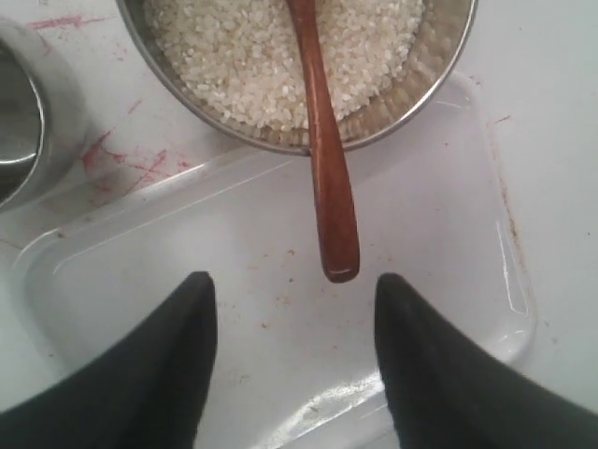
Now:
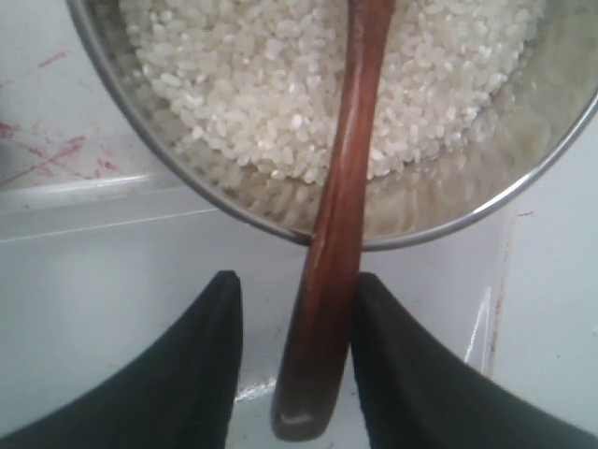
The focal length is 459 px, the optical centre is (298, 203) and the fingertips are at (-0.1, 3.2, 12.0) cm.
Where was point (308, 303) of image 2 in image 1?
[319, 185]
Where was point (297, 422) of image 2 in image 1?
[341, 272]
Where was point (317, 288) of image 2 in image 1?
[321, 175]
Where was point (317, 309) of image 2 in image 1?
[325, 186]
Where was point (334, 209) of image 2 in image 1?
[316, 126]
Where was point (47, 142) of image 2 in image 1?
[145, 159]
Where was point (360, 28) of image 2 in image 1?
[299, 19]
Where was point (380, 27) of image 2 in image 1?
[310, 14]
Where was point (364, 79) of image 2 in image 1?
[309, 46]
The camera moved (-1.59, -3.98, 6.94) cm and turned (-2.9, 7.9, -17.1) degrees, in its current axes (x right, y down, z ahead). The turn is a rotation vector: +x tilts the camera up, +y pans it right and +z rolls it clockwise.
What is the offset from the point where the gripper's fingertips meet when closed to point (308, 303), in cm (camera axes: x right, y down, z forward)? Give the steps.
Same point in image 1: (319, 185)
Lens distortion: small
Corrected for the turn = (319, 185) rotated by (2.9, -7.9, 17.1) degrees = (264, 160)
Disparity in y = 160 - 303 = -143 px
Pixels from centre = 160 - 203 = -43 px
Depth = (focal length × move down - pixels from centre × move ahead) / disparity = (459 × (-3.98) - (-43) × 6.94) / (-143) = (-1826.82 - (-298.42)) / (-143) = -1528.4 / (-143) = 10.7 cm
Right of the camera = (x - centre x) × depth / focal length = (308 - 298) × 10.7 / 459 = 0.2 cm
Down from the camera = (y - centre y) × depth / focal length = (303 - 203) × 10.7 / 459 = 2.3 cm
Offset = (right, down, depth) - fingertips = (0.2, 2.3, 10.7) - (-0.1, 3.2, 12.0) = (0.3, -0.9, -1.3) cm
Between the fingers? maybe
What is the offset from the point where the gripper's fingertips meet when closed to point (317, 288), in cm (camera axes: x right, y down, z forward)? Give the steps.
Same point in image 1: (321, 175)
Lens distortion: small
Corrected for the turn = (321, 175) rotated by (2.9, -7.9, 17.1) degrees = (269, 150)
Disparity in y = 150 - 288 = -138 px
Pixels from centre = 150 - 203 = -53 px
Depth = (focal length × move down - pixels from centre × move ahead) / disparity = (459 × (-3.98) - (-53) × 6.94) / (-138) = (-1826.82 - (-367.82)) / (-138) = -1459 / (-138) = 10.6 cm
Right of the camera = (x - centre x) × depth / focal length = (317 - 298) × 10.6 / 459 = 0.4 cm
Down from the camera = (y - centre y) × depth / focal length = (288 - 203) × 10.6 / 459 = 2.0 cm
Offset = (right, down, depth) - fingertips = (0.4, 2.0, 10.6) - (-0.1, 3.2, 12.0) = (0.5, -1.2, -1.4) cm
Between the fingers? maybe
